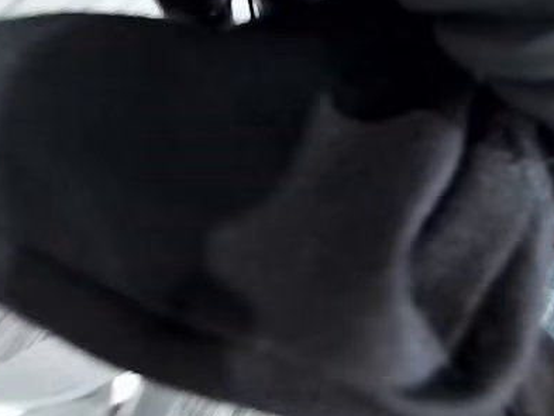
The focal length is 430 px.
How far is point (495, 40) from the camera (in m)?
0.06
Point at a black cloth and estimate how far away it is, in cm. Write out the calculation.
Position in the image: (278, 219)
Endpoints: (245, 402), (444, 61)
Apparent span = sqrt((444 - 245)**2 + (402 - 61)**2) = 395 px
True span ~ 6.5 cm
Distance = focal length * true span / apparent span = 430 * 6.5 / 395 = 7.1 cm
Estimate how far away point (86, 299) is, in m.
0.07
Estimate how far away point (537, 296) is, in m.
0.07
